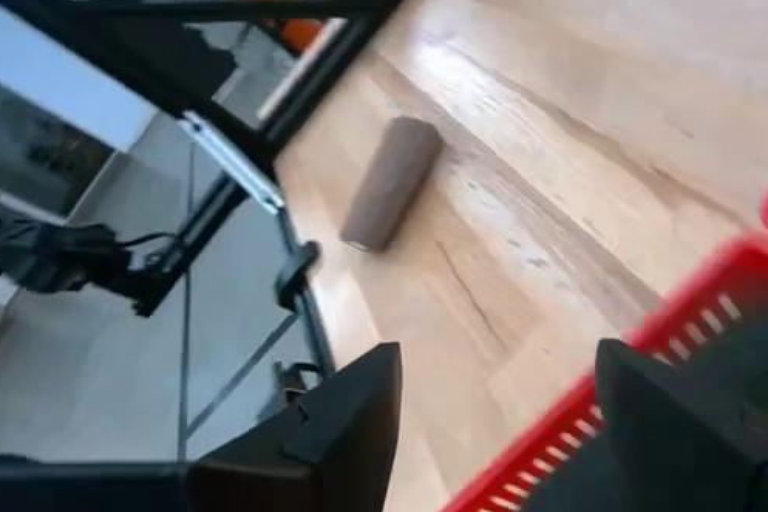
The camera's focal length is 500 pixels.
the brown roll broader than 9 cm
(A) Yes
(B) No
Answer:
B
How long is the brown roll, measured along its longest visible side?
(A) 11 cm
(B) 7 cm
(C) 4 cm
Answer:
A
